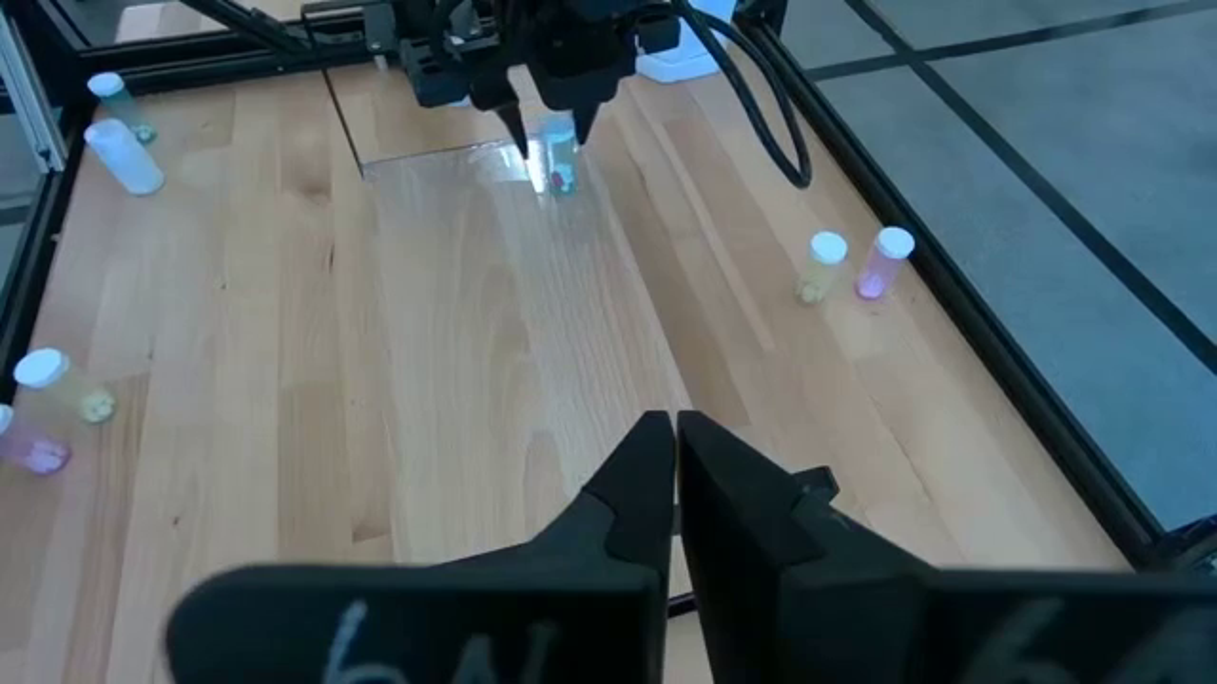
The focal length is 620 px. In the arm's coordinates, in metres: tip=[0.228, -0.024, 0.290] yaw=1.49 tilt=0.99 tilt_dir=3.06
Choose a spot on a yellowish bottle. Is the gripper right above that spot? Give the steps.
Yellowish bottle: pixel (826, 247)
Spot straight below the gripper: (631, 676)
Offset right in the image ~ 0.152 m
Offset up in the image ~ 0.277 m
Image right, in the arm's axes = (cos(yaw), sin(yaw)) = (cos(1.49), sin(1.49)) = (0.081, 0.997)
Image up, in the arm's axes = (-sin(yaw), cos(yaw)) = (-0.997, 0.081)
Move = offset right * image right + offset up * image up = 0.152 * (0.081, 0.997) + 0.277 * (-0.997, 0.081) = (-0.264, 0.174) m
New position = tip + move = (0.228, -0.024) + (-0.264, 0.174) = (-0.036, 0.150) m
Distance to move = sqrt((-0.264)**2 + 0.174**2) = 0.316 m
Lined up (within 0.02 m)? 0.316 >= 0.02, so no
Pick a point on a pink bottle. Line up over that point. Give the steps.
Pink bottle: pixel (894, 244)
Spot straight below the gripper: (631, 676)
Offset right in the image ~ 0.206 m
Offset up in the image ~ 0.283 m
Image right, in the arm's axes = (cos(yaw), sin(yaw)) = (cos(1.49), sin(1.49)) = (0.081, 0.997)
Image up, in the arm's axes = (-sin(yaw), cos(yaw)) = (-0.997, 0.081)
Move = offset right * image right + offset up * image up = 0.206 * (0.081, 0.997) + 0.283 * (-0.997, 0.081) = (-0.265, 0.228) m
New position = tip + move = (0.228, -0.024) + (-0.265, 0.228) = (-0.037, 0.204) m
Distance to move = sqrt((-0.265)**2 + 0.228**2) = 0.350 m
Lined up to begin with (within 0.02 m)? 0.350 >= 0.02, so no
